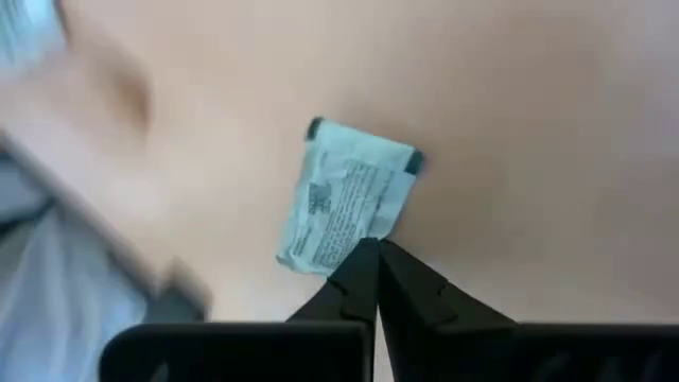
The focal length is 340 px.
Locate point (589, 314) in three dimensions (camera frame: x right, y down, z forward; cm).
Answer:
(6.9, 3.4, 9.4)

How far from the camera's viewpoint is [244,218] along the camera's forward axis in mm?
129

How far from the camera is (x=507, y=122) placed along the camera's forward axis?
0.277ft

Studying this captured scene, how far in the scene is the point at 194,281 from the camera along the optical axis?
156 millimetres

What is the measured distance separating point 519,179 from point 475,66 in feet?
0.102

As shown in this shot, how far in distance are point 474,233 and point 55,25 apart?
0.553 feet

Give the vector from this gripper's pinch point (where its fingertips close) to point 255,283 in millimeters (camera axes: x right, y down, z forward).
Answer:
(-46, 19, 32)

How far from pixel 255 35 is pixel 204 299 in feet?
0.389

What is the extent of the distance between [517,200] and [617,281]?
0.033 metres

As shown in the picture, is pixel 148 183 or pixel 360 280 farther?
pixel 148 183

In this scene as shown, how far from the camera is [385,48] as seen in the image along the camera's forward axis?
0.290ft

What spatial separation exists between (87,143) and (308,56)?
115mm

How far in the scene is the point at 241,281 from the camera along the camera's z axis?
14.3 cm

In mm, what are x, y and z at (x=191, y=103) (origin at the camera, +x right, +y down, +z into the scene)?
(-52, -31, 119)

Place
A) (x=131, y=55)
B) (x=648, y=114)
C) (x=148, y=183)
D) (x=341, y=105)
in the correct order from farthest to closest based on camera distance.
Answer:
(x=148, y=183) → (x=131, y=55) → (x=341, y=105) → (x=648, y=114)

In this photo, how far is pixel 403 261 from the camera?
8.6 centimetres

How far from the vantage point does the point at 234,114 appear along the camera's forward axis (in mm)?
113

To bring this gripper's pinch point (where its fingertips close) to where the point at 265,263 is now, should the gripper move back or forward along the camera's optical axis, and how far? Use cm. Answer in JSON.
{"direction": "forward", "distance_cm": 2.5}

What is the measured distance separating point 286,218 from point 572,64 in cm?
9.2

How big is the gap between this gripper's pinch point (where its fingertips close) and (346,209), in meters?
0.016

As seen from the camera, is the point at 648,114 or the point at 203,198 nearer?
the point at 648,114

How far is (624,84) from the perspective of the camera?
7.3 centimetres

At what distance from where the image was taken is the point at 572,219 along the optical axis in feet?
0.285

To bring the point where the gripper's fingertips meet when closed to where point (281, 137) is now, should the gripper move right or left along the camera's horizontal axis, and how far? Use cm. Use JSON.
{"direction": "left", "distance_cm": 2.9}

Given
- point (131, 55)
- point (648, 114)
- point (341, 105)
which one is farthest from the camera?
point (131, 55)

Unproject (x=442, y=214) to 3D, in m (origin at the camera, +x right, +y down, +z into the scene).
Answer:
(0.030, 0.006, 0.099)

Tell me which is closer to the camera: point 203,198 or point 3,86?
point 203,198
